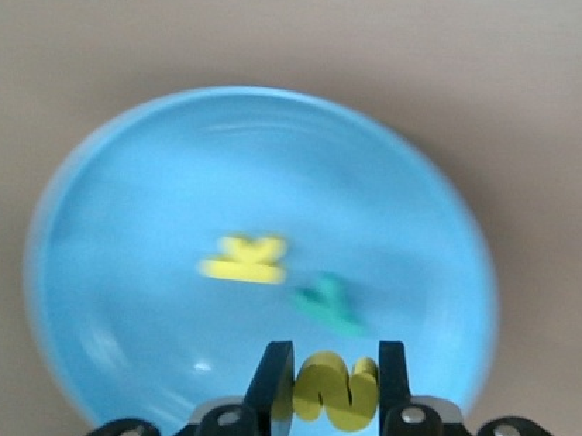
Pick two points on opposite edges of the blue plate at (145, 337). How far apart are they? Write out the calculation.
Actual size: about 19.1 cm
Edge pixels: (27, 276), (479, 235)
Apparent size = sqrt((479 - 27)^2 + (276 - 235)^2) = 454 px
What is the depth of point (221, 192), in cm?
23.8
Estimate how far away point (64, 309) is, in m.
0.242
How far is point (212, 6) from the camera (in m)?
0.223
